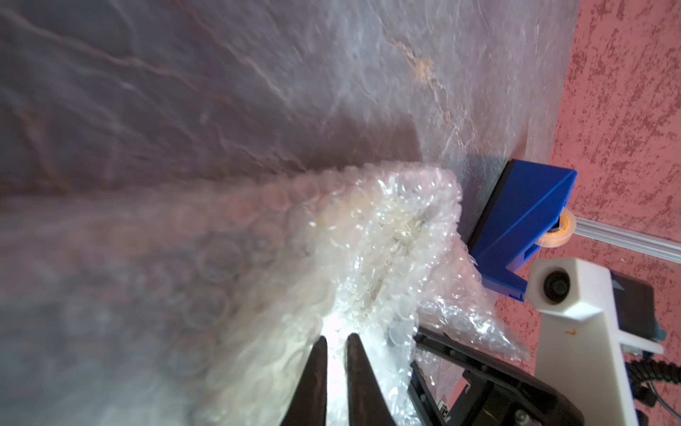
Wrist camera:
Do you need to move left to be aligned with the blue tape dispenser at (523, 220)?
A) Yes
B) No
B)

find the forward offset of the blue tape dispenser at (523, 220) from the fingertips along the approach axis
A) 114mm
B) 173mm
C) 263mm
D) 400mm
B)

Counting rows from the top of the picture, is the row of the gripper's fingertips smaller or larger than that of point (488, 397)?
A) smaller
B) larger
A)

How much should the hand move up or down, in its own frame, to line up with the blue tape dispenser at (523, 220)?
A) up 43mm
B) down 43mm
B)

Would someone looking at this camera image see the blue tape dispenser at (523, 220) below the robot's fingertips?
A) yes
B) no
B)

